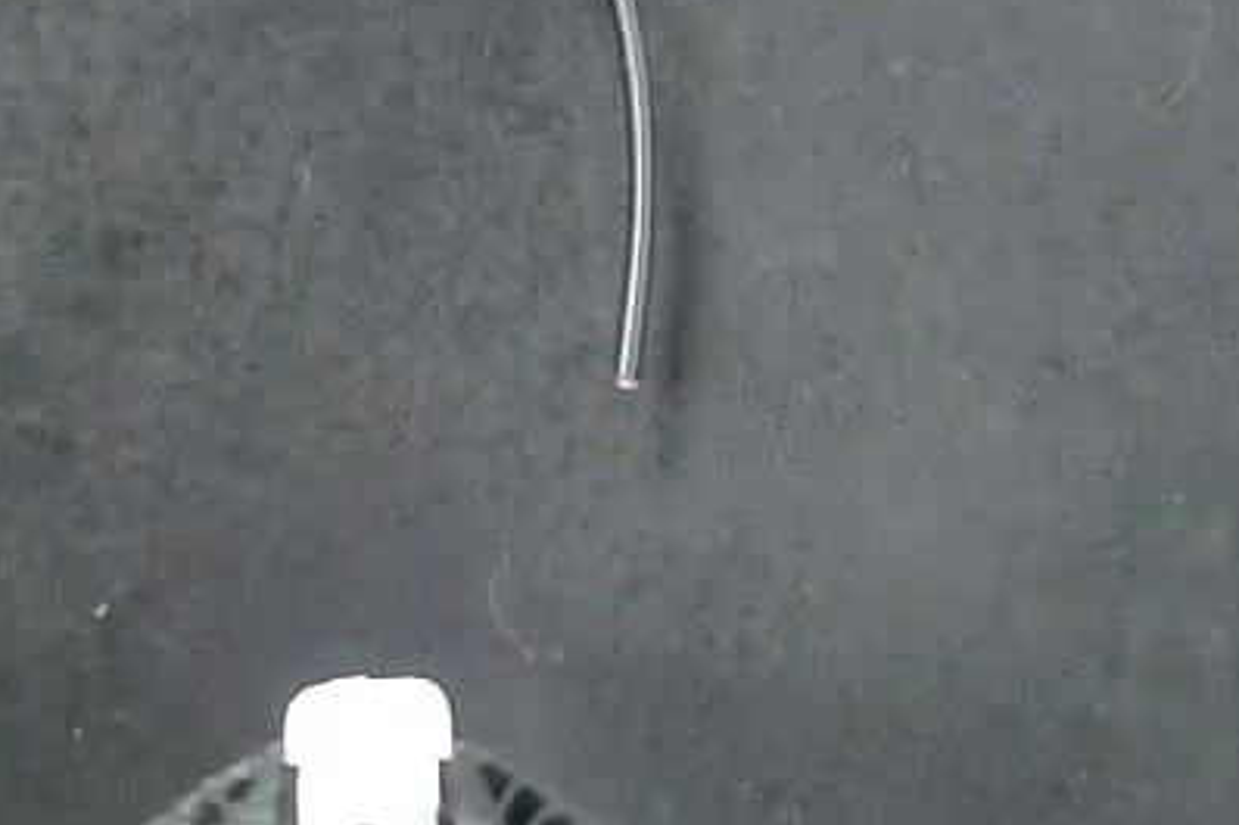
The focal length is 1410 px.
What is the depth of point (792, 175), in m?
0.19
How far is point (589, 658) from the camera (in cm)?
18.3
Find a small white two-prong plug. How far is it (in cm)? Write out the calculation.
Pixel: (362, 792)
Opposite edges: (297, 817), (437, 817)
Size in pixels = 437 - 297 = 140 px
Physical size ≈ 1.2 cm
Distance from the camera = focal length · physical size / size in pixels = 1410 · 1.2 / 140 = 12.1 cm
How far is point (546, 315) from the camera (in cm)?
18.9
